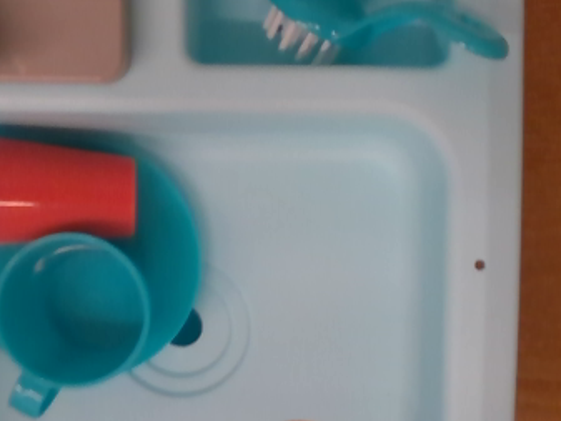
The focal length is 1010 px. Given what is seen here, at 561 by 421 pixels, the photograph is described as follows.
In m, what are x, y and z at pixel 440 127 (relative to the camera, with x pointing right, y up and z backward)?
(0.056, 0.029, -0.356)

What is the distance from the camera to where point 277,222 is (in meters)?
0.42

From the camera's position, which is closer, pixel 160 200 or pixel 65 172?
pixel 65 172

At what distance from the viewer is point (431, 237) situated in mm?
388

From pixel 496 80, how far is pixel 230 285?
0.457ft

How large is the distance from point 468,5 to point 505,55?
29mm

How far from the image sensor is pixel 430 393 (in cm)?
39.2

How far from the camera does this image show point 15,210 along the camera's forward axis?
0.38 m

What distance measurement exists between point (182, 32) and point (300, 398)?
16.1 centimetres

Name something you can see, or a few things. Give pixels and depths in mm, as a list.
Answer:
- teal brush (363, 22): 360 mm
- red cup (55, 192): 381 mm
- teal plate (180, 233): 411 mm
- light blue sink basin (337, 227): 420 mm
- teal mug (70, 313): 419 mm

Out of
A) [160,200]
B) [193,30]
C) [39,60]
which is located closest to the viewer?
[39,60]

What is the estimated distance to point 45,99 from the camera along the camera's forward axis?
35.8 cm

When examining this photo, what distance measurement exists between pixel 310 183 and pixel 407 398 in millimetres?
98

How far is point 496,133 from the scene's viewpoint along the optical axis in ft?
1.17

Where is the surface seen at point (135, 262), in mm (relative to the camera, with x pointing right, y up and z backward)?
(-59, -21, -415)

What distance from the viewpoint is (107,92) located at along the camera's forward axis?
1.169 ft

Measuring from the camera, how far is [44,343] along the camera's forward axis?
401 mm
